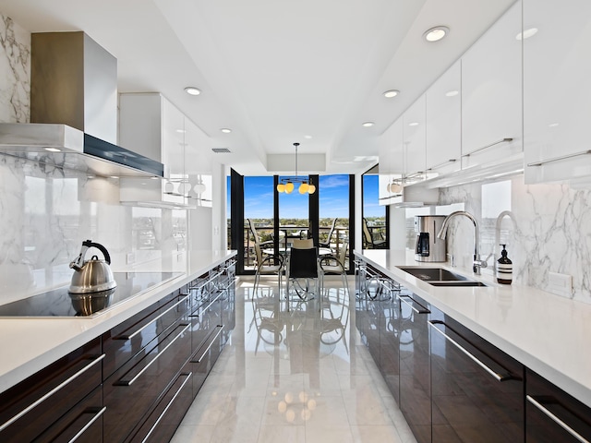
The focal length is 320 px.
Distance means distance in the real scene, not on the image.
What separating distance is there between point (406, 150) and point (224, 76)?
5.62ft

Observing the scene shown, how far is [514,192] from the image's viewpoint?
6.16 feet

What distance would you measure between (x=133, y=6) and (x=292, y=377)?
2598mm

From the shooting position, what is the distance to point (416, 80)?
220cm

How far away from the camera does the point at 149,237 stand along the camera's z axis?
115 inches

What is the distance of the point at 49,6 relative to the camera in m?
1.51

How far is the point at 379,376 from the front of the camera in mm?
2564

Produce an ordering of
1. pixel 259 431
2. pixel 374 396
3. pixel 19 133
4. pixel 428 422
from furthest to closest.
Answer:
pixel 374 396 > pixel 259 431 > pixel 428 422 > pixel 19 133

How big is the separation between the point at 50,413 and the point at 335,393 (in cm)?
186

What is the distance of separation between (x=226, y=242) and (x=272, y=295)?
4.72 ft

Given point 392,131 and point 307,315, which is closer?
point 392,131

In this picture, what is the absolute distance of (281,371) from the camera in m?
2.67

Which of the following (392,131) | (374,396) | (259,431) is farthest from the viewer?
(392,131)

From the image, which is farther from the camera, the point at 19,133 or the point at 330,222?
the point at 330,222

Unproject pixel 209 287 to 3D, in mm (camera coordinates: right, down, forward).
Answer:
(-671, 513, 2494)

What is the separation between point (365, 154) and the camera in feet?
15.4

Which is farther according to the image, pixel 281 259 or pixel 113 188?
pixel 281 259

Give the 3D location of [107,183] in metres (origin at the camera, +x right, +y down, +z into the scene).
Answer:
(-1.37, -0.28, 2.34)

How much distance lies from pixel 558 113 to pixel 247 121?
10.9 feet

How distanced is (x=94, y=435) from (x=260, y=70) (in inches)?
107

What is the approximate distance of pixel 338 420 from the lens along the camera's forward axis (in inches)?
79.0

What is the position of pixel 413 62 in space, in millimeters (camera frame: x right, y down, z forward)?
(718, -972, 1956)

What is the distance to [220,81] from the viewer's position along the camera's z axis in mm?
2717
